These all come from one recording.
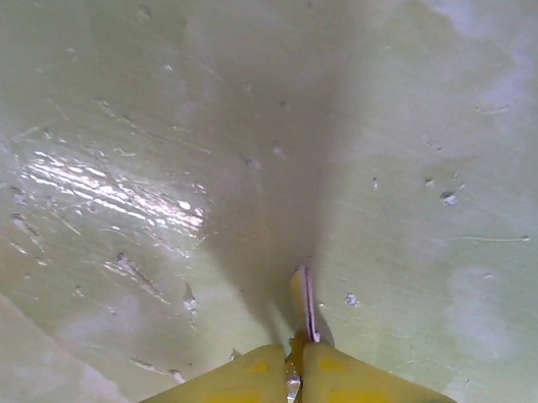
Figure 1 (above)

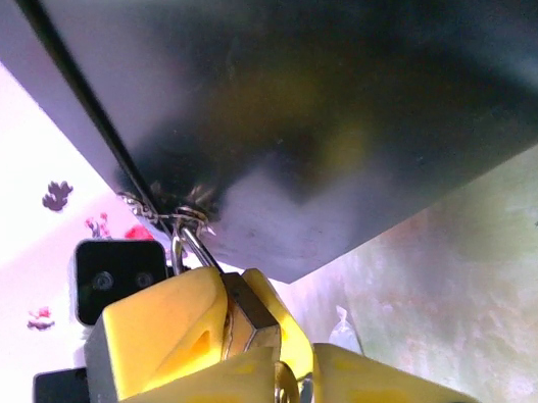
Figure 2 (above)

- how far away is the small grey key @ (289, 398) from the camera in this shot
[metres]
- 0.117 m.
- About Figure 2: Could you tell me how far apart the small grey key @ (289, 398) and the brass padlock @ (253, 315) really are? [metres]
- 0.036 m.
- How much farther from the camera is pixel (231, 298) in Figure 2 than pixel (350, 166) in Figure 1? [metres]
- 0.024 m.
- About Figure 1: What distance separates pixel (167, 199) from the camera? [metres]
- 0.088 m.
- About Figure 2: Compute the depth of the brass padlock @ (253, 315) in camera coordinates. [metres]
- 0.100 m.
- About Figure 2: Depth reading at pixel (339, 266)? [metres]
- 0.371 m.
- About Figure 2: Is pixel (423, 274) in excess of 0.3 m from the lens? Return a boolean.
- False
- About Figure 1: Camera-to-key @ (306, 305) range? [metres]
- 0.093 m.
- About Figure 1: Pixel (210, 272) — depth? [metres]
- 0.093 m.
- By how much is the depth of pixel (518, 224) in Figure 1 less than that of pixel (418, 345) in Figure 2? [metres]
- 0.139 m.
